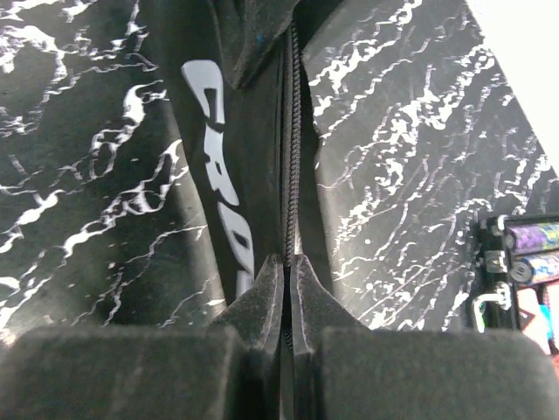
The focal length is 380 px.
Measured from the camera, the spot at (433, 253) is 0.463 metres away.
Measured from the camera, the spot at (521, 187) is 0.578 metres away.
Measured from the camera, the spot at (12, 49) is 0.281 metres away.
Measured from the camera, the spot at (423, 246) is 0.456 metres away.
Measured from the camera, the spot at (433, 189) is 0.478 metres away.
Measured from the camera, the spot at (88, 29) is 0.308 metres away.
